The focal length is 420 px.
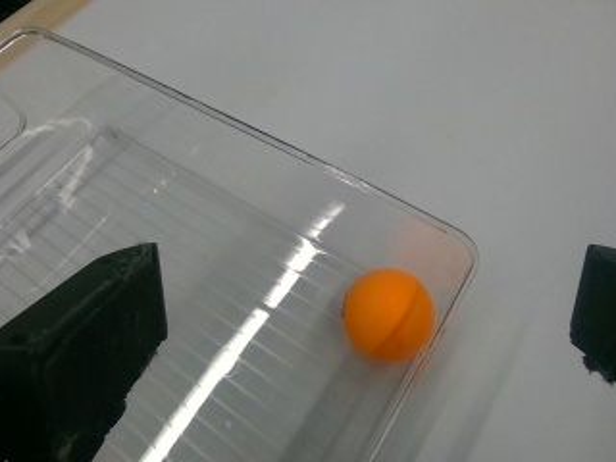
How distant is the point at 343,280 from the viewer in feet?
0.729

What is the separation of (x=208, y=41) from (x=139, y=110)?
0.412 ft

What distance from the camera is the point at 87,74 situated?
9.29 inches

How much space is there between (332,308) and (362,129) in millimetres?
122

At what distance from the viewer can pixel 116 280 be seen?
0.242 ft

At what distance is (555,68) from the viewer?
276 mm

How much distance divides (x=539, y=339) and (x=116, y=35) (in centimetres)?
37.6

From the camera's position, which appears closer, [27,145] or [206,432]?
[206,432]

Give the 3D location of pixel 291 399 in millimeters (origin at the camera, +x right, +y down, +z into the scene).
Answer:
(-8, 80, 198)

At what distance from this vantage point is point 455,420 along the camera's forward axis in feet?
0.610

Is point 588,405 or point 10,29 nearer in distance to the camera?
point 588,405

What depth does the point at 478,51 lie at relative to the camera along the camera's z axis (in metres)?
0.292

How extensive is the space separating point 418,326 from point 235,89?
217 millimetres

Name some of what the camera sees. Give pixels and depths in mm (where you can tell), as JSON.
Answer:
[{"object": "small orange plastic ball", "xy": [389, 314], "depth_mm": 170}, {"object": "clear rectangular plastic bin", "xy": [212, 289]}, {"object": "white table", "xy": [595, 116], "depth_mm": 253}]

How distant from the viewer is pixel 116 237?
25.3 centimetres

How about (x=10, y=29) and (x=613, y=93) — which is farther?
(x=10, y=29)

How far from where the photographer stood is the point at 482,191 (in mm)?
239

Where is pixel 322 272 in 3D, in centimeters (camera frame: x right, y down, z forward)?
(0.8, 2.2, 22.6)
